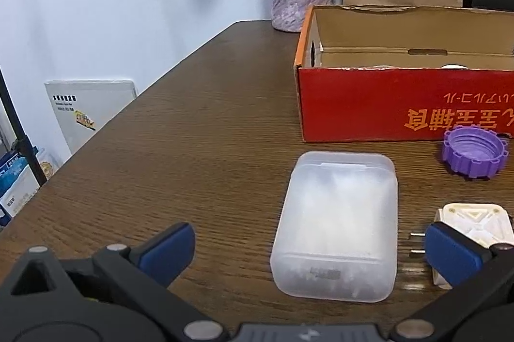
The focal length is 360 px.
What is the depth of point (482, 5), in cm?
49.4
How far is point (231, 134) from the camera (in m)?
0.335
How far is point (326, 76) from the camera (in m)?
0.275
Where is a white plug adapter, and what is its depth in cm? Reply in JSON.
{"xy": [475, 225], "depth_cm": 18.0}
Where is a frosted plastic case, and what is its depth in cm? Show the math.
Position in the image: (337, 225)
Edge pixels: (278, 222), (397, 230)
Size in the image = sqrt((397 - 278)**2 + (230 - 222)**2) = 119 px
True size ~ 6.3 cm
Distance from the camera = focal length * true size / size in the image = 360 * 6.3 / 119 = 19.1 cm
